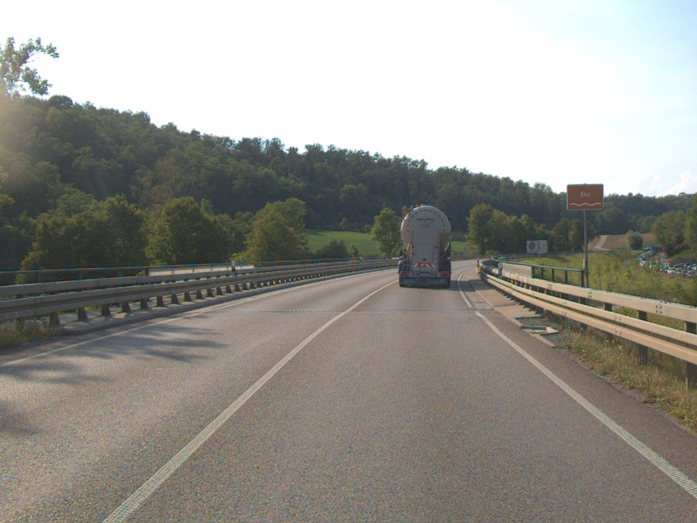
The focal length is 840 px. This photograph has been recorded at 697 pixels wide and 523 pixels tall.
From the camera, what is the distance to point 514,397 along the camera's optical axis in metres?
9.11

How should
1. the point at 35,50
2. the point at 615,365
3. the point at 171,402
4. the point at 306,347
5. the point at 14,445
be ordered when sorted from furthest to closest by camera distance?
the point at 35,50 → the point at 306,347 → the point at 615,365 → the point at 171,402 → the point at 14,445

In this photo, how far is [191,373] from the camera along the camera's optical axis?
10.8 meters

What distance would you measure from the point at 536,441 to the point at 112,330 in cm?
1143

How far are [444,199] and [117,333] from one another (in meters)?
26.2

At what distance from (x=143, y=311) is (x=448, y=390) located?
12575 millimetres

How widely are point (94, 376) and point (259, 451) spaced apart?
450 cm

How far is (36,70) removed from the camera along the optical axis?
35.5 meters

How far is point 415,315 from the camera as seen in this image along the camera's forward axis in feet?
68.5

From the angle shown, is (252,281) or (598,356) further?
(252,281)

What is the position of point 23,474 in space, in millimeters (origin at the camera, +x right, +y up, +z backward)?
(-2174, -1361, -5827)

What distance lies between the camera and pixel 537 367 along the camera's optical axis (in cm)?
1126

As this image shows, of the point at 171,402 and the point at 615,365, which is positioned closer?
the point at 171,402

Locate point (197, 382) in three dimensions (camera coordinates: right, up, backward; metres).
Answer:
(-1.76, -1.35, -10.03)

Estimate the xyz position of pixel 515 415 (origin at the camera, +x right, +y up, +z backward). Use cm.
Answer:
(160, -140, -798)

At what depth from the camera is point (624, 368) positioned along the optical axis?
10766mm

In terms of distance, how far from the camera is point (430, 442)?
680 centimetres

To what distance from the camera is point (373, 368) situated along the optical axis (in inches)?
435

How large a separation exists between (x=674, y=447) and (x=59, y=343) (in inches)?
417

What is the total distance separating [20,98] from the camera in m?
36.9

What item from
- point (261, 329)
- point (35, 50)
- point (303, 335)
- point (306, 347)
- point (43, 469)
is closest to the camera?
point (43, 469)

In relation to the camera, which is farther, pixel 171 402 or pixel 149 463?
pixel 171 402

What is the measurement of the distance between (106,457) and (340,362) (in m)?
5.74
